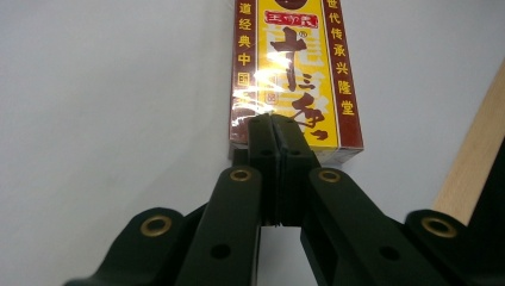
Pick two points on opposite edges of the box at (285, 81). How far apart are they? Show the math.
Real size ~ 5.4 cm
Edges: (232, 81), (351, 81)
Size in the image = 351 - 232 = 119 px
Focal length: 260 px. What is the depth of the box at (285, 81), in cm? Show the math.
Distance from the camera = focal length * real size / size in the image = 260 * 5.4 / 119 = 11.8 cm
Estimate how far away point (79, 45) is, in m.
0.139
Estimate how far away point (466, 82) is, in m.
0.163
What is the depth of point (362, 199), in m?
0.065
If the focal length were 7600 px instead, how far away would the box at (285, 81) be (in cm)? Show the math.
Distance from the camera = focal length * real size / size in the image = 7600 * 5.4 / 119 = 344.9 cm
